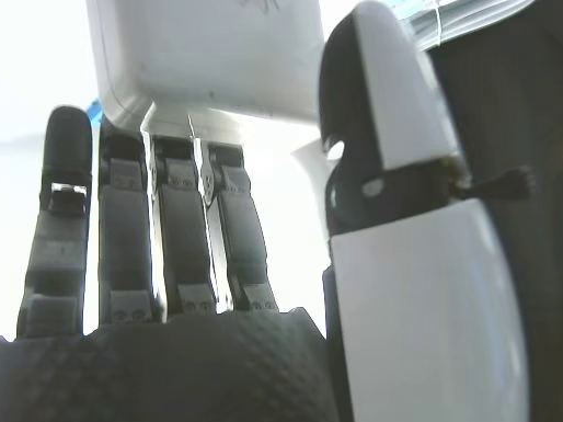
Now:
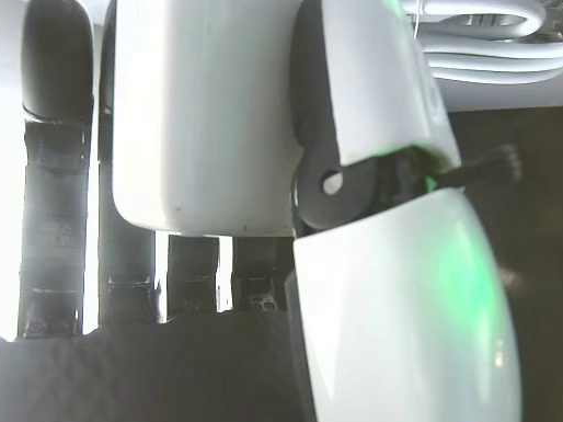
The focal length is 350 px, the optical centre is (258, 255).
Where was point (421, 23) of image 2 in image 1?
[437, 11]
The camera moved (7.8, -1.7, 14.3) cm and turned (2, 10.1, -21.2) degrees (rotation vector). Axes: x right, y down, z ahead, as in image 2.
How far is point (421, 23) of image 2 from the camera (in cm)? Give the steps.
In image 1: (437, 11)
Lens distortion: too large to triangulate
Estimated depth: about 17.1 cm
